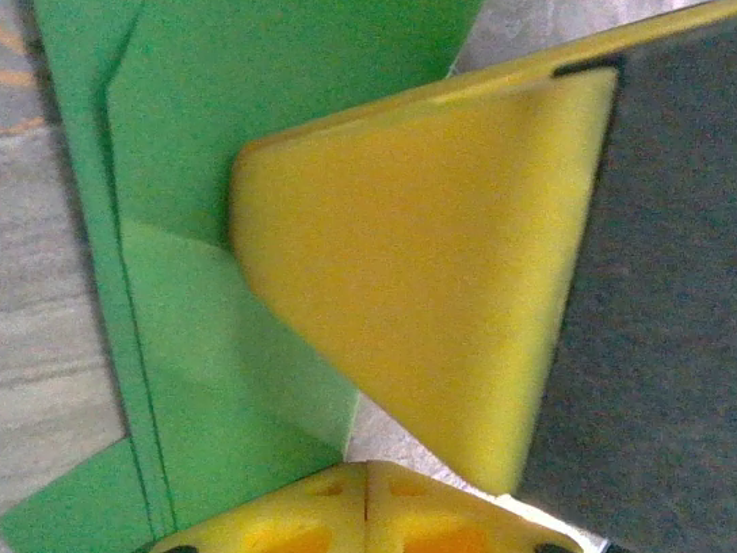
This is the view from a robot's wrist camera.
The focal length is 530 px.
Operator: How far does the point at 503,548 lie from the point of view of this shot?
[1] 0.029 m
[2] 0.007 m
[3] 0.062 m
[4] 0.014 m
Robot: 3
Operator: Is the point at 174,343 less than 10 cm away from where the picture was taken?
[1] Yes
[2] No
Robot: 1
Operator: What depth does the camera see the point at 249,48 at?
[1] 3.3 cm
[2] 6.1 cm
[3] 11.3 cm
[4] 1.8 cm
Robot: 2
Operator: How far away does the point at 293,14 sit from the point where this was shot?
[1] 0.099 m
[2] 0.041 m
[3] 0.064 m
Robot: 3
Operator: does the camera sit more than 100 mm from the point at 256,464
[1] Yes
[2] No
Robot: 2
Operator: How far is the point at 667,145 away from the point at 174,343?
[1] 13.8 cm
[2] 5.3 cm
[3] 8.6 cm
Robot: 2
